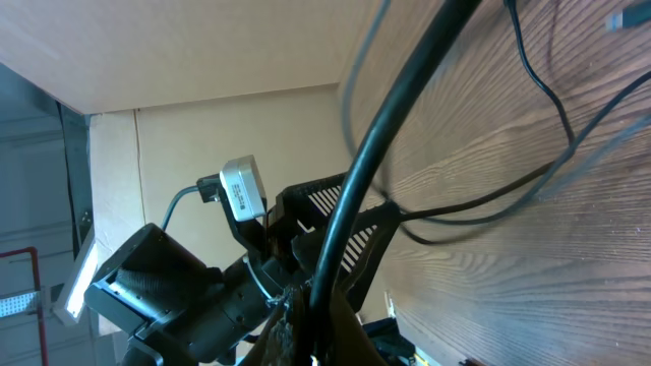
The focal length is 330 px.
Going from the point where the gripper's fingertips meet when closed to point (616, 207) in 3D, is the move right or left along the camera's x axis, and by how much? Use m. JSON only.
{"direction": "right", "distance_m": 0.262}

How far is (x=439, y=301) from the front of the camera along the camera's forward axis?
0.678 meters

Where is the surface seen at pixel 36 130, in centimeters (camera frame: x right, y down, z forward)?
(-252.9, -44.7, 288.5)

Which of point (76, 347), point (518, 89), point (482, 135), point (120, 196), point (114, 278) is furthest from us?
point (76, 347)

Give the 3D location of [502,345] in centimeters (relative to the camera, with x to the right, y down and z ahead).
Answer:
(27.5, 25.0, 50.0)

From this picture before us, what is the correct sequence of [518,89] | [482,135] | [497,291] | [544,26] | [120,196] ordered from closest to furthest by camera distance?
[544,26], [518,89], [482,135], [497,291], [120,196]

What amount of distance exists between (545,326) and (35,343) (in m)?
3.631

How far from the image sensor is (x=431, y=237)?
0.652 m

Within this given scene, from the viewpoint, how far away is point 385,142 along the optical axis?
0.067 metres

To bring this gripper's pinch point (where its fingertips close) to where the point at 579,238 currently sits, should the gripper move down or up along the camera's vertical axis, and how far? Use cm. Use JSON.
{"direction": "down", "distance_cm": 2.3}

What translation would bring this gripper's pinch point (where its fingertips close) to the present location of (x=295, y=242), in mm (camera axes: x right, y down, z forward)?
(-18, 5, 119)

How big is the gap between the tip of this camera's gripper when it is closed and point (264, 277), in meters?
0.166

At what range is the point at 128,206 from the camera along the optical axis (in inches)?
39.27

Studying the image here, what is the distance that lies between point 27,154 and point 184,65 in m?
3.047

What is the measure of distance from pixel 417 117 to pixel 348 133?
46.8 centimetres

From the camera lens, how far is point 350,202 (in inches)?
2.86

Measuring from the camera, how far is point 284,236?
265 mm

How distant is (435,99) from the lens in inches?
21.05

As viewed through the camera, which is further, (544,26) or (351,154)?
(351,154)

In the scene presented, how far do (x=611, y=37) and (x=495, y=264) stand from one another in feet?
1.036

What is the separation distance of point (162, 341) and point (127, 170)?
2.989 ft

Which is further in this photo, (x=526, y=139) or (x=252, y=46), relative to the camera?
(x=252, y=46)

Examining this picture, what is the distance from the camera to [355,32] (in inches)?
31.06

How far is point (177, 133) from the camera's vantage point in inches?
40.64

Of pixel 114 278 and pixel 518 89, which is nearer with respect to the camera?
pixel 114 278

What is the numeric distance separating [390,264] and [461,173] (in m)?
0.512

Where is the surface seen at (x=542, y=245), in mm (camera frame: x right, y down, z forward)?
(256, 75, 382)
